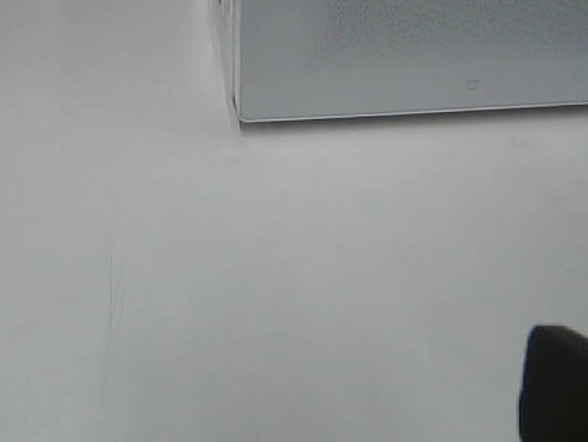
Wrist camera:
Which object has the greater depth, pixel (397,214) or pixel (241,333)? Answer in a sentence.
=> Pixel (397,214), it's more distant.
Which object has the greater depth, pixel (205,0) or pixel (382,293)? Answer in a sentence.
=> Pixel (205,0), it's more distant.
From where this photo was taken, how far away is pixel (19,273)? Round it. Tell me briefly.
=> 0.45 m or so.
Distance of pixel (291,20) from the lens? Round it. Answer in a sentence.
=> Its depth is about 0.47 m.
